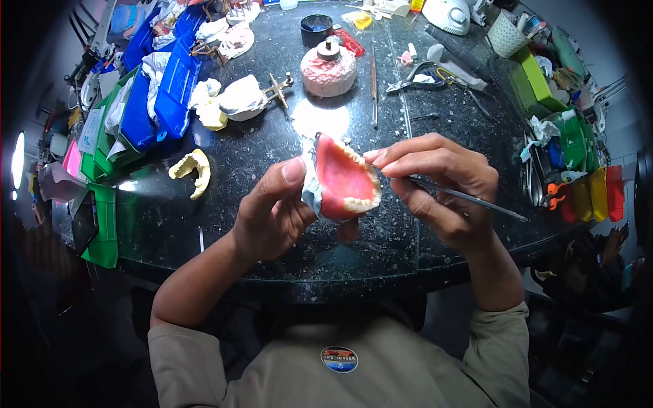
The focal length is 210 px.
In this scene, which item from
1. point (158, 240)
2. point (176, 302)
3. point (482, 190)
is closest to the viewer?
point (482, 190)

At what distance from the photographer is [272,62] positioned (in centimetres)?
27.7

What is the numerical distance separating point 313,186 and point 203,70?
0.353m

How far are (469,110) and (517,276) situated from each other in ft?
0.897

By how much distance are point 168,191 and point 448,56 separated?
530 millimetres

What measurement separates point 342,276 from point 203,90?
342 mm

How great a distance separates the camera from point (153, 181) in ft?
0.836

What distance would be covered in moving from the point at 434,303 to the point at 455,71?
1.096 m

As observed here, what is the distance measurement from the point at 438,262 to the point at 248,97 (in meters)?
0.339

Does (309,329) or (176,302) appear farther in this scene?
(309,329)

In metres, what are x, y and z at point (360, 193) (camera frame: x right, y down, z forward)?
(0.021, -0.005, 0.159)

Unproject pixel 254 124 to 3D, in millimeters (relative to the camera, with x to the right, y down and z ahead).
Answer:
(-109, -105, 265)

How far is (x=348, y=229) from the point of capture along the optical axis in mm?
174

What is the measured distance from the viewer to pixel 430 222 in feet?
0.451

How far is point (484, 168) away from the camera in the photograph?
0.118m

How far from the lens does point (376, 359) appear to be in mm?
205

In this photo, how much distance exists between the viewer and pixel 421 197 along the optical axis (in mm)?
138

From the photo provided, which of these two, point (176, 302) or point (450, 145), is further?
point (176, 302)

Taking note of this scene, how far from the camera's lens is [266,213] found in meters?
0.139

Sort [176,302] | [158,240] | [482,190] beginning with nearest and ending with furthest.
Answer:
[482,190], [176,302], [158,240]

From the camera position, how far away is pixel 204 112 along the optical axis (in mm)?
244

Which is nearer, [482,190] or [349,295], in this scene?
[482,190]

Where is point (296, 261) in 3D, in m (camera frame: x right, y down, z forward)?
(-0.045, 0.079, 0.254)
